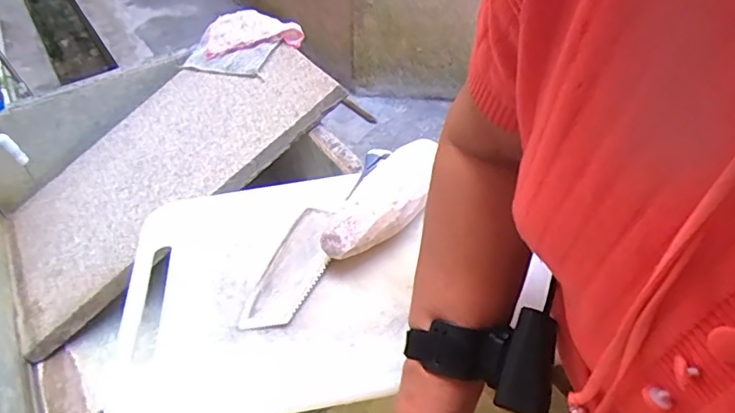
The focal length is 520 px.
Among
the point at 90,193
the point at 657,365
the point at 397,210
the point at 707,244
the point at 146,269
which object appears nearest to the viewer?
the point at 707,244

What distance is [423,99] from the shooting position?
229.0 centimetres

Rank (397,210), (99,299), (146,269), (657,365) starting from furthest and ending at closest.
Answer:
1. (99,299)
2. (146,269)
3. (397,210)
4. (657,365)

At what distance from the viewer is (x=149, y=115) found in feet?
2.89

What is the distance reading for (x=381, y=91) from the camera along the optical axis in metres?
2.33

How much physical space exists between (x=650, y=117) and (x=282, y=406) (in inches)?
13.80

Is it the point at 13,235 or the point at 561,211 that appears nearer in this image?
the point at 561,211

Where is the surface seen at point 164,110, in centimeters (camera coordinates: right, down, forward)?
(-33.6, -15.9, 86.9)

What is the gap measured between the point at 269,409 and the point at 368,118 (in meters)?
1.87

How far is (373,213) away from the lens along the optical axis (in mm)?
502

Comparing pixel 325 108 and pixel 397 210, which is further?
pixel 325 108

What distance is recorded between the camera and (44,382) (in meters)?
0.69

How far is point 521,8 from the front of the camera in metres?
0.23

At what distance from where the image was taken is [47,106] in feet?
2.84

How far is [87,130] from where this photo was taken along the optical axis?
36.73 inches

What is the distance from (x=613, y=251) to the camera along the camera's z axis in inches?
8.30

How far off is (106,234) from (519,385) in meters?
0.63

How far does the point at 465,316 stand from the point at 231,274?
10.32 inches

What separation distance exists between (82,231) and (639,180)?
2.578 feet

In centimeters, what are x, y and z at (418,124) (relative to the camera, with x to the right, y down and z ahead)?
(21.0, -33.9, 217.1)

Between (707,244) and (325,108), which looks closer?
(707,244)

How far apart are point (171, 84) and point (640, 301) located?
0.87 meters

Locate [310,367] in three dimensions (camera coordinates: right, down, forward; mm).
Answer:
(-49, 137, 442)
